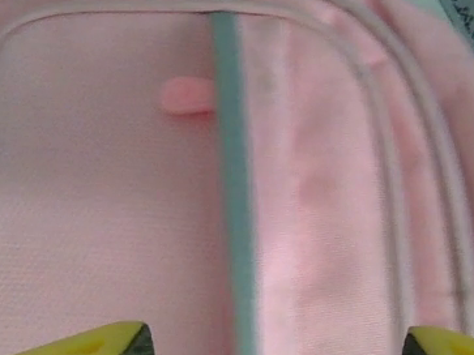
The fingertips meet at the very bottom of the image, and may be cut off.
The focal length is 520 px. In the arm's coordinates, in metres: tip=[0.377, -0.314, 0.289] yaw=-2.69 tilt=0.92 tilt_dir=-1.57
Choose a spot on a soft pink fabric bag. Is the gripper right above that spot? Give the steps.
Soft pink fabric bag: pixel (410, 204)
Going straight down, the gripper lands at: (57, 345)
Offset right in the image ≈ 0.074 m
Offset up in the image ≈ 0.047 m
Image right, in the arm's axes = (cos(yaw), sin(yaw)) = (cos(-2.69), sin(-2.69)) = (-0.900, -0.436)
Image up, in the arm's axes = (-sin(yaw), cos(yaw)) = (0.436, -0.900)
Move = offset right × image right + offset up × image up = 0.074 × (-0.900, -0.436) + 0.047 × (0.436, -0.900) = (-0.046, -0.075) m
Target = tip + move = (0.377, -0.314) + (-0.046, -0.075) = (0.331, -0.389) m
Length of the move = √((-0.046)² + (-0.075)²) = 0.088 m
Lined up (within 0.02 m)? 0.088 ≥ 0.02, so no
